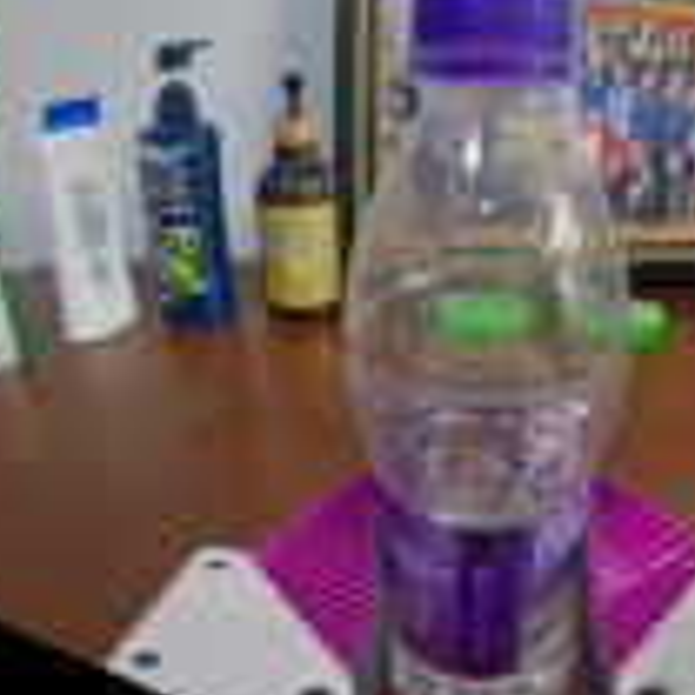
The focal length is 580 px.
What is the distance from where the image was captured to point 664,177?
48.9cm

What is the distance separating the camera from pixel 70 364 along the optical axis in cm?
45.6

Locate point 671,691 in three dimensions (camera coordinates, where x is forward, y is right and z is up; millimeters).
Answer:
(62, 41, -52)

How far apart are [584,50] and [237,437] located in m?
0.452

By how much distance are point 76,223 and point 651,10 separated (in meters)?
0.568

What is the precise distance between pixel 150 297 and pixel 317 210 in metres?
0.219

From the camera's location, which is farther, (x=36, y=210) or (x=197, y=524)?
(x=36, y=210)

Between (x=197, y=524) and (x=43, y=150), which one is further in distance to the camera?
(x=43, y=150)

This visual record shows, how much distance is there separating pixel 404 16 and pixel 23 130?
0.491 m

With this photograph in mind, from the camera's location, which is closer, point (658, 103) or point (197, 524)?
point (197, 524)

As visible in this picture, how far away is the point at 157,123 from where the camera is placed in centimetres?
45.1

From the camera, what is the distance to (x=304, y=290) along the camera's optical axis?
496 millimetres

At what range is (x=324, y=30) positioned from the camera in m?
0.531

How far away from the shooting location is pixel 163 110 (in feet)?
1.451

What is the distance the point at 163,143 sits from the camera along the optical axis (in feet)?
1.449

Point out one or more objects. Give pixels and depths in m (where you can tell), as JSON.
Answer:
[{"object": "blue pump bottle", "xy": [183, 197], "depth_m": 0.459}, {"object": "dark bottle", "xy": [304, 197], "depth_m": 0.462}, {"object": "white bottle", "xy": [83, 217], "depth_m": 0.450}, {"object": "brown wooden table", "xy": [136, 471], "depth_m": 0.337}, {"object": "clear plastic water bottle", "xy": [477, 337]}]

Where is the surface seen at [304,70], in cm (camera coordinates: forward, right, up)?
(55.1, -5.5, 27.7)

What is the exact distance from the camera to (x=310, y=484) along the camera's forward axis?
32.3 cm
